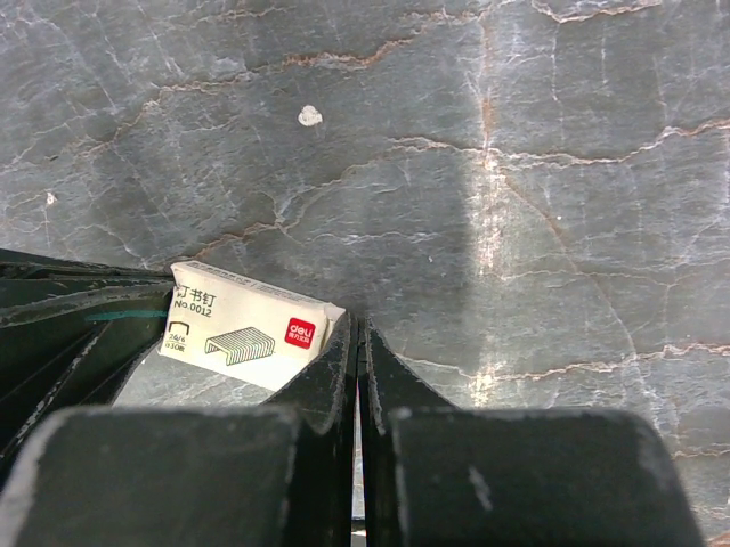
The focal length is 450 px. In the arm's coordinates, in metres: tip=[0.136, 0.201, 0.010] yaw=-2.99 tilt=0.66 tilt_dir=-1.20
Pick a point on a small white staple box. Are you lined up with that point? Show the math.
Small white staple box: pixel (246, 329)
Going straight down, the gripper lands at: (358, 323)
Offset right in the image ≈ -0.034 m
Offset up in the image ≈ 0.002 m
Image right, in the arm's axes = (cos(yaw), sin(yaw)) = (cos(-2.99), sin(-2.99)) = (-0.989, -0.151)
Image up, in the arm's axes = (-sin(yaw), cos(yaw)) = (0.151, -0.989)
Move = offset right * image right + offset up * image up = -0.034 * (-0.989, -0.151) + 0.002 * (0.151, -0.989) = (0.034, 0.003) m
Target = tip + move = (0.136, 0.201) + (0.034, 0.003) = (0.170, 0.204) m
Length of the move = sqrt(0.034^2 + 0.003^2) = 0.034 m
Lined up (within 0.02 m)? 0.034 >= 0.02, so no
